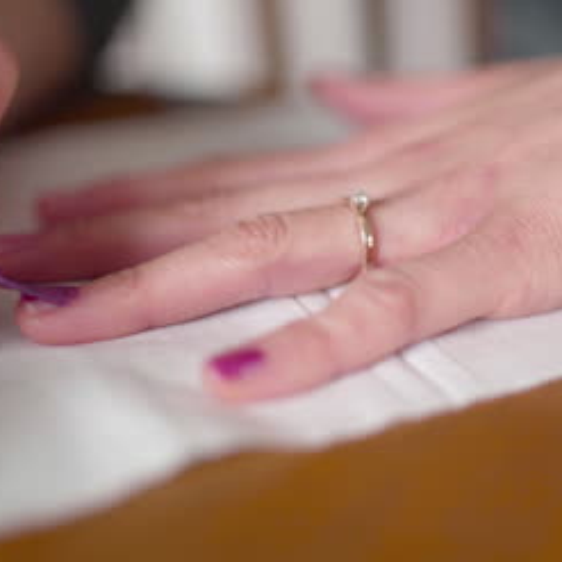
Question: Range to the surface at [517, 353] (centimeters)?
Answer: 27.4 centimeters.

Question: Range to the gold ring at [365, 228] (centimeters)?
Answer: 30.3 centimeters.

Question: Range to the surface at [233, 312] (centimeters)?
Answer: 29.0 centimeters.

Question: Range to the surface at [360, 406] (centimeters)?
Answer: 25.5 centimeters.

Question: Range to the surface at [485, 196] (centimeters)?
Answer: 31.2 centimeters.

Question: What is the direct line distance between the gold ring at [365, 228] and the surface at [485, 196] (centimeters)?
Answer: 3.1 centimeters.

